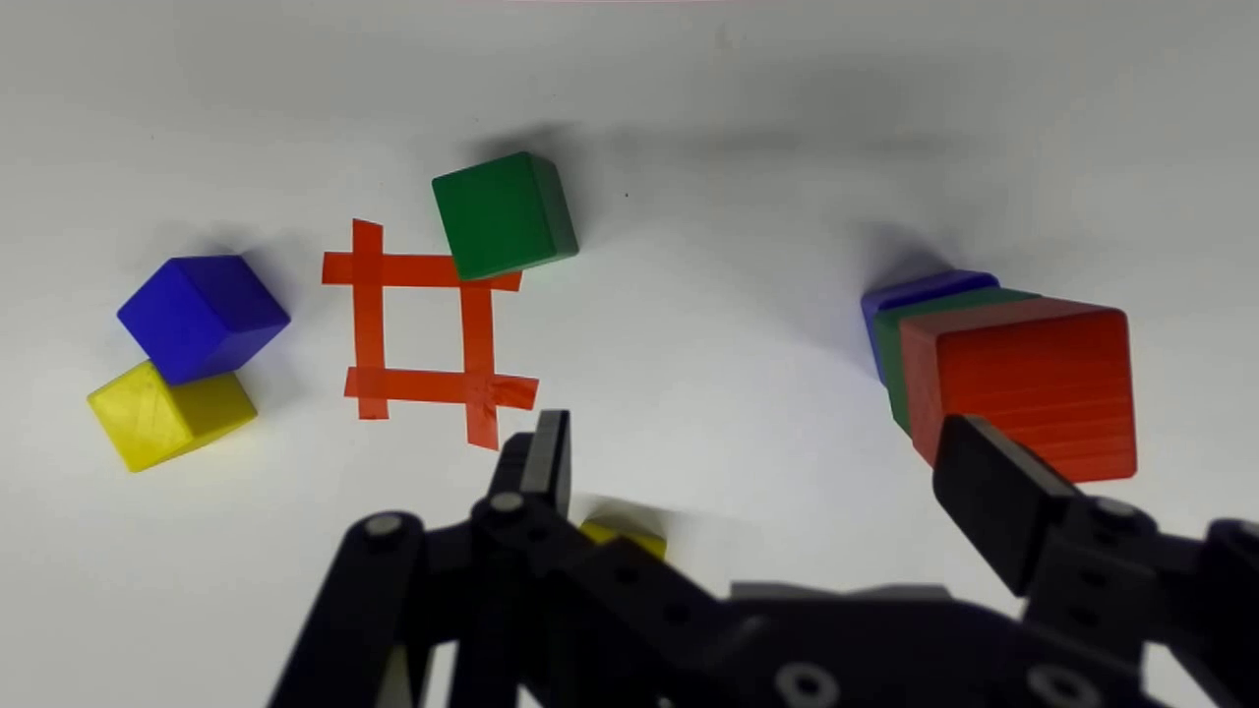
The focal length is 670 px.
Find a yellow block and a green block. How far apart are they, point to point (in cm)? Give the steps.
Yellow block: pixel (163, 419), depth ≈ 36.1 cm
Green block: pixel (500, 198), depth ≈ 31.0 cm
Offset across the image ≈ 21.8 cm
Depth offset = 36.1 - 31.0 = 5.1 cm
Distance = sqrt(offset across the image^2 + depth offset^2) = sqrt(21.8^2 + 5.1^2) = 22.4 cm
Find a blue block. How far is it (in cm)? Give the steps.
Pixel: (203, 316)
Opposite edges: (162, 266), (240, 365)
Size in the image = sqrt((240 - 162)^2 + (365 - 266)^2) = 126 px
Real size ≈ 6.8 cm
Distance from the camera = focal length * real size / size in the image = 670 * 6.8 / 126 = 36.2 cm
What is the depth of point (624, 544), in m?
0.099
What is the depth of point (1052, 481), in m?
0.124
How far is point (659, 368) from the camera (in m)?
0.362
